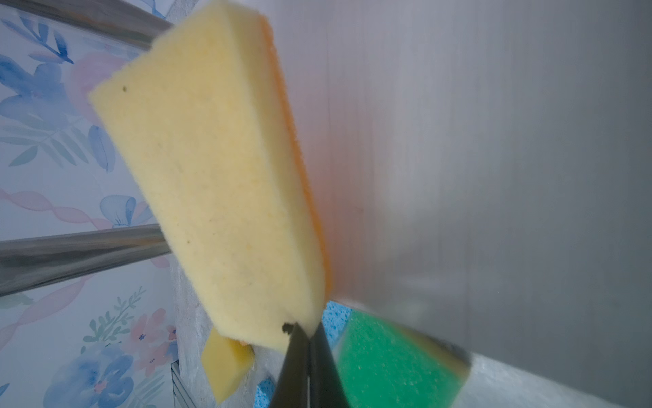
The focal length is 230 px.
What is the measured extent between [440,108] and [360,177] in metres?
0.04

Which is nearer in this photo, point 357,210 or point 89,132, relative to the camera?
point 357,210

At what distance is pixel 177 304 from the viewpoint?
0.51m

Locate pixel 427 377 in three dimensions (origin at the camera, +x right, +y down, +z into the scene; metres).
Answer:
(0.068, 0.093, 0.130)

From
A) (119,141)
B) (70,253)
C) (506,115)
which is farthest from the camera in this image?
(70,253)

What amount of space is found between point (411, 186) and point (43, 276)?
21.8 centimetres

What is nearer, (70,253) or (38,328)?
(70,253)

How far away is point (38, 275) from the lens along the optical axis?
14.1 centimetres

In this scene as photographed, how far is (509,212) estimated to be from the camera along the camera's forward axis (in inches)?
2.60

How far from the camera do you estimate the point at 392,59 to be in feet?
0.28

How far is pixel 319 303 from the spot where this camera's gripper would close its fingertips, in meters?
0.02

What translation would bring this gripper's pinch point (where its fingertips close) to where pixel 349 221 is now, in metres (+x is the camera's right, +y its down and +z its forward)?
(0.020, -0.043, 0.009)

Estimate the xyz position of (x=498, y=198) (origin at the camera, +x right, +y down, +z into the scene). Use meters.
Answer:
(0.056, -0.002, 0.067)

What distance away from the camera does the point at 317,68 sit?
0.357ft

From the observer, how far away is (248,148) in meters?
0.06

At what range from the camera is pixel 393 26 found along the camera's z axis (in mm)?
83

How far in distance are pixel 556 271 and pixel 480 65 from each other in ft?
0.19

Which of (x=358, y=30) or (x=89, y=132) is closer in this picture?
(x=358, y=30)

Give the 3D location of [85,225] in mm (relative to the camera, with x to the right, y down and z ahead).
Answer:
(-448, 39, 458)

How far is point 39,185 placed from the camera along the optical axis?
16.25 inches

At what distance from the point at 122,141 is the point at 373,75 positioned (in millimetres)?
98

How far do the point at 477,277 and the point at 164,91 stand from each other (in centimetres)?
11.0

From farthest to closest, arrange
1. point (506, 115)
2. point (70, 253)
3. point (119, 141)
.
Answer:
point (70, 253) > point (119, 141) > point (506, 115)

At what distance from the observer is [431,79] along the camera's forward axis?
0.08 m

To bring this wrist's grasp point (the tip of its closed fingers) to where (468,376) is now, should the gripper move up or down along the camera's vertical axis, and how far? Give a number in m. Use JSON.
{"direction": "down", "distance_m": 0.041}

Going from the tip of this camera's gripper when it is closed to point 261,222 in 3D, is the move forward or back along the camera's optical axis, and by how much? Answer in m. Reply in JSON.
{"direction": "back", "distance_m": 0.022}

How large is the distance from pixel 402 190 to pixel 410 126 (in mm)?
22
